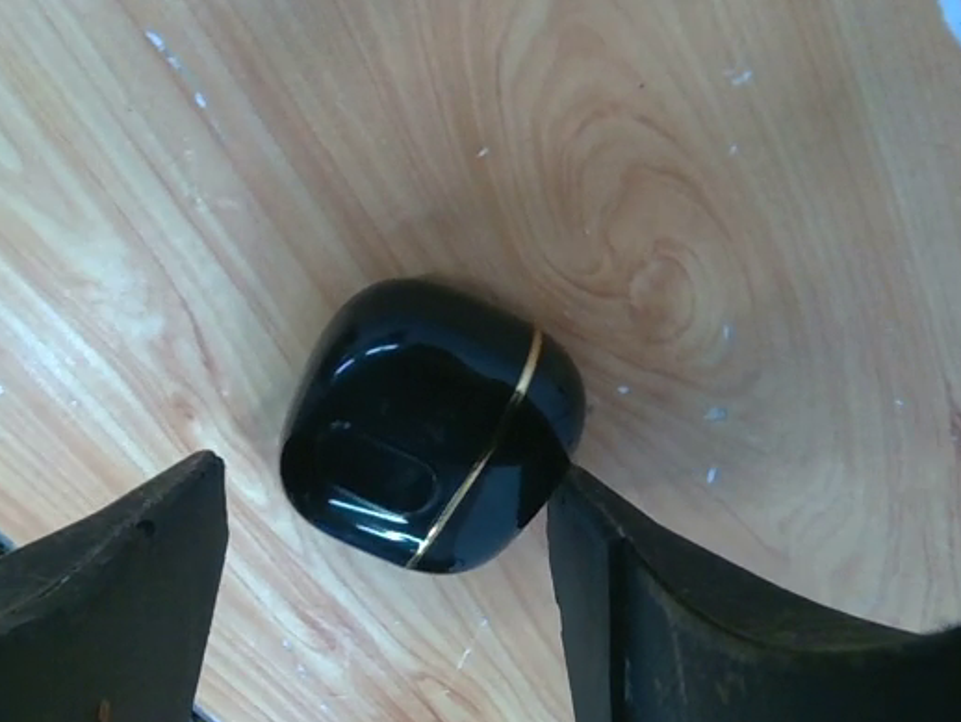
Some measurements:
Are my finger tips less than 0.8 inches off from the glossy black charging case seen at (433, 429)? No
